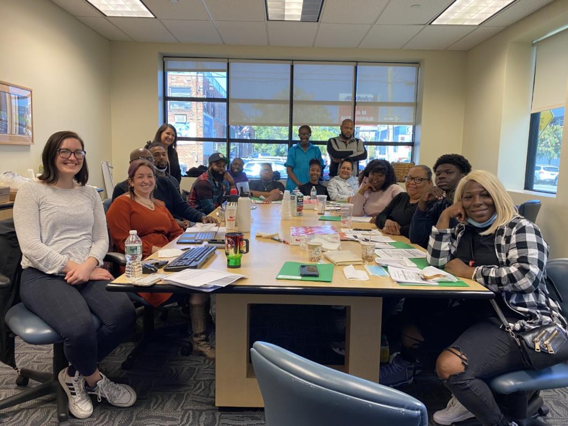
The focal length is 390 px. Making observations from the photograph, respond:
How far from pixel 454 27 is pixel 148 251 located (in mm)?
5010

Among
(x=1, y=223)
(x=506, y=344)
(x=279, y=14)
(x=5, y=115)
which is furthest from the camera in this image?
(x=279, y=14)

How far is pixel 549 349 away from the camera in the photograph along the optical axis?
1449 mm

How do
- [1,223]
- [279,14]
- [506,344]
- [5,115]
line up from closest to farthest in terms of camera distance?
[506,344] < [1,223] < [5,115] < [279,14]

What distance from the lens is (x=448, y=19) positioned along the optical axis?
198 inches

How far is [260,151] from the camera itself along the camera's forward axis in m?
6.86

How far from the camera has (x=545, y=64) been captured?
4.88 meters

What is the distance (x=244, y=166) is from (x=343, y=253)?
16.5 ft

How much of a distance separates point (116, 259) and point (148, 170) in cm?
65

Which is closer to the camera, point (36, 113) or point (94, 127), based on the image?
point (36, 113)

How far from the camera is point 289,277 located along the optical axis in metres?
1.63

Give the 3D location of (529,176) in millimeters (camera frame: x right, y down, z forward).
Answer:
(3295, -496, 5250)

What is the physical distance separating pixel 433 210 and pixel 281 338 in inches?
51.7

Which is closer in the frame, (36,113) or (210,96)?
(36,113)

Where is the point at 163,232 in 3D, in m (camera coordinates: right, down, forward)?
(-0.79, 0.13, 2.57)

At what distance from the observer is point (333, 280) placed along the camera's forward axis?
1.63 metres

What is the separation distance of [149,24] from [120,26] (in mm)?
467

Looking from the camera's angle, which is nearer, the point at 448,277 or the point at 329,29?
the point at 448,277

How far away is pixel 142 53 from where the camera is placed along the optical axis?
6.27 meters

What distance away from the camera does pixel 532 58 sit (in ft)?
17.0

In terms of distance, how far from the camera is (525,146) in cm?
527

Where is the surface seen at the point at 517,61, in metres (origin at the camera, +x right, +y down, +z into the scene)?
(3.09, -1.99, 5.17)

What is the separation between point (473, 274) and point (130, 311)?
158 centimetres
